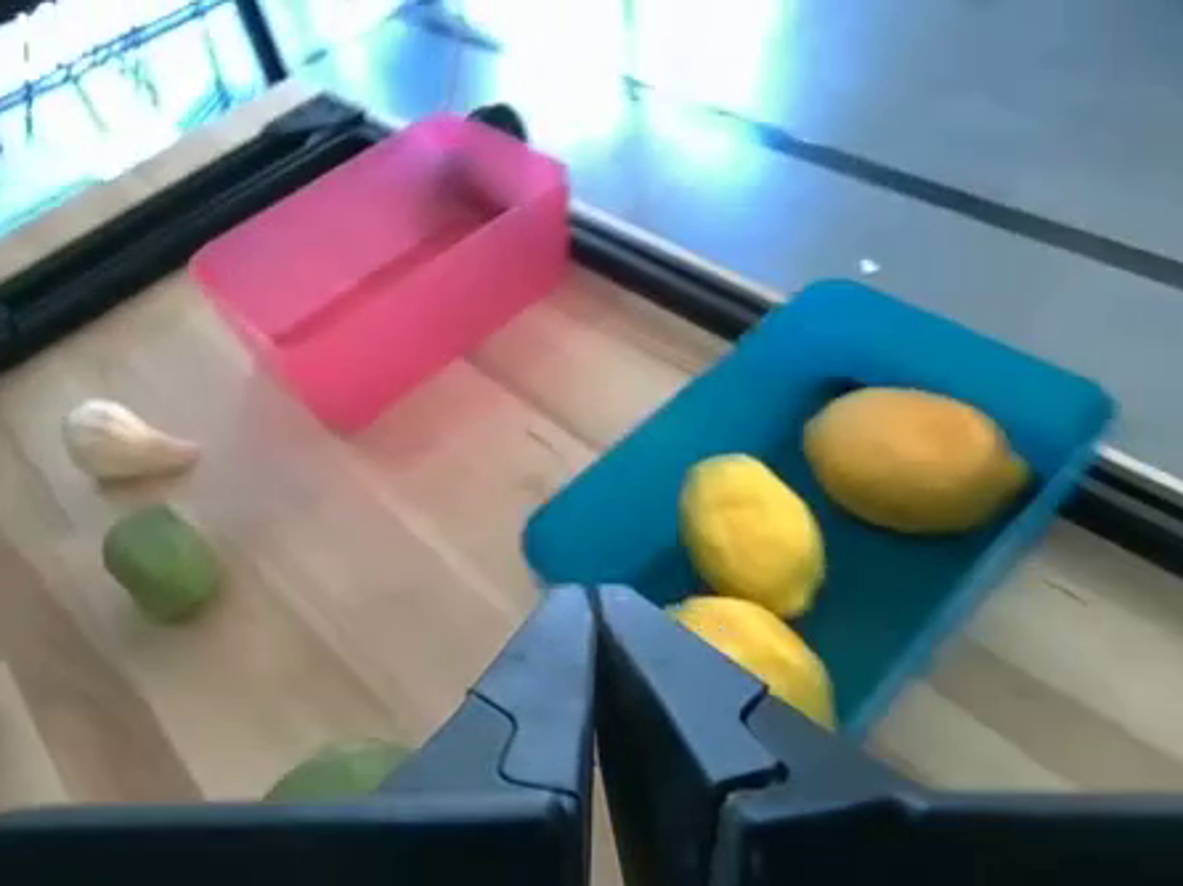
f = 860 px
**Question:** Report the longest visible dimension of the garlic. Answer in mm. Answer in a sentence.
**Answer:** Measured along its longest side, the garlic is about 59 mm.

